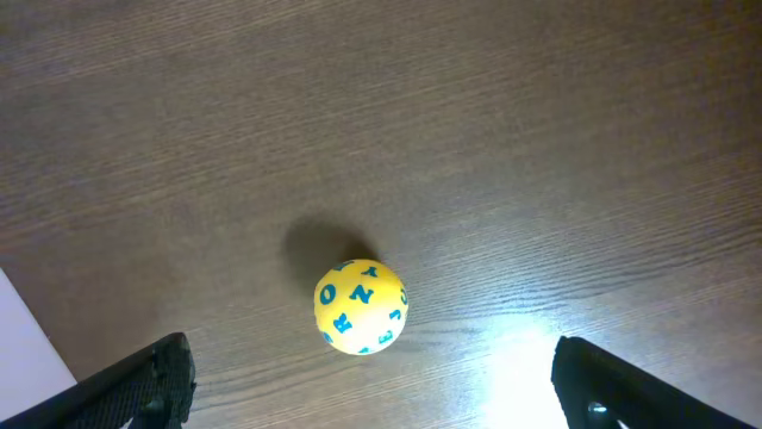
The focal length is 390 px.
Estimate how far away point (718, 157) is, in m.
0.317
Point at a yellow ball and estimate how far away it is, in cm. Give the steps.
Position in the image: (361, 297)
Edges: (361, 260), (361, 354)
Size in pixels = 354 − 260 = 94 px
Actual size ≈ 6.1 cm
Depth = focal length × actual size / size in pixels = 390 × 6.1 / 94 = 25.3 cm
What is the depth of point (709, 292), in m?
0.332
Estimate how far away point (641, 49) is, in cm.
30.2
